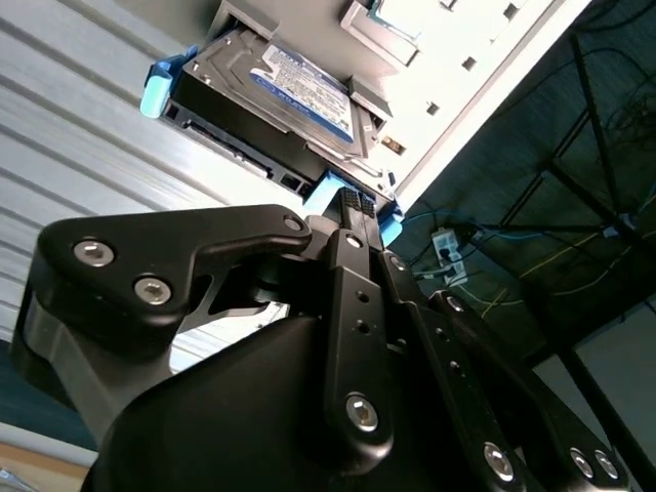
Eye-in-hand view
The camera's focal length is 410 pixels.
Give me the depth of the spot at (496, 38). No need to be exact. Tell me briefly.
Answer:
That's 28 centimetres.
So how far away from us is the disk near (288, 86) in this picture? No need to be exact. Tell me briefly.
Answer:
It's roughly 20 centimetres from the lens.
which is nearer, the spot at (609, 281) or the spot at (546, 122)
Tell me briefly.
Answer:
The spot at (546, 122), by the look of it.
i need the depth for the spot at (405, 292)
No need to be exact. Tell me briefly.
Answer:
11 centimetres or so.
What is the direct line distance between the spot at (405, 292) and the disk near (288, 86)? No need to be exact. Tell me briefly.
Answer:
Roughly 14 centimetres.
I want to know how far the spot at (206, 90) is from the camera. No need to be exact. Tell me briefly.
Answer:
I'd estimate 15 centimetres.
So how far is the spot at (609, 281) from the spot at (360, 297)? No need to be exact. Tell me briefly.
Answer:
Close to 167 centimetres.
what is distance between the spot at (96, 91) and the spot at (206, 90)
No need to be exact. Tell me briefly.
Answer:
About 20 centimetres, straight-line.
